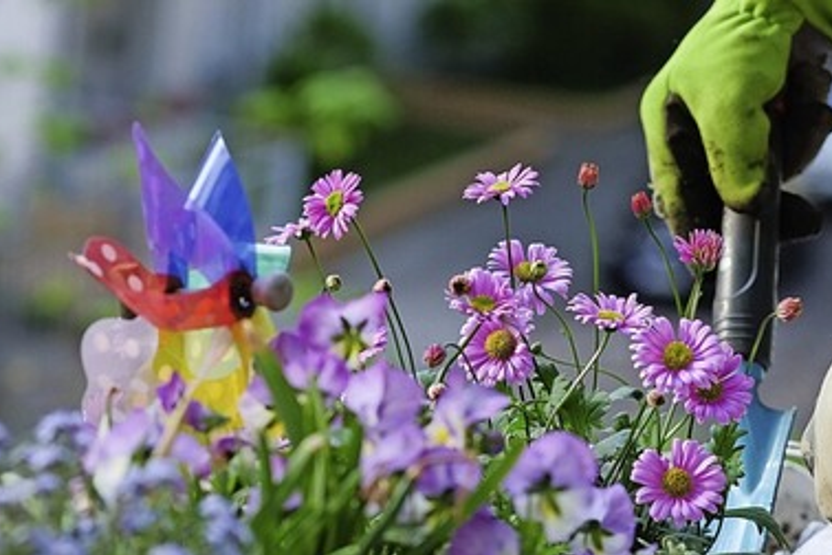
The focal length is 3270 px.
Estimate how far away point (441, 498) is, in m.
1.448
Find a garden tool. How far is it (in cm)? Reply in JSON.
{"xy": [753, 344], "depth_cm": 189.5}
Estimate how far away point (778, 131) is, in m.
2.001
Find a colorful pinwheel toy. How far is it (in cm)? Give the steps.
Location: (183, 291)
Opposite edges: (146, 401), (221, 135)
Size in the image = √((221 - 146)² + (401 - 135)²) = 276 px
True size ≈ 13.2 cm
Depth = focal length · true size / size in the image = 3270 · 13.2 / 276 = 156.4 cm
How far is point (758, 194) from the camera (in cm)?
194.6
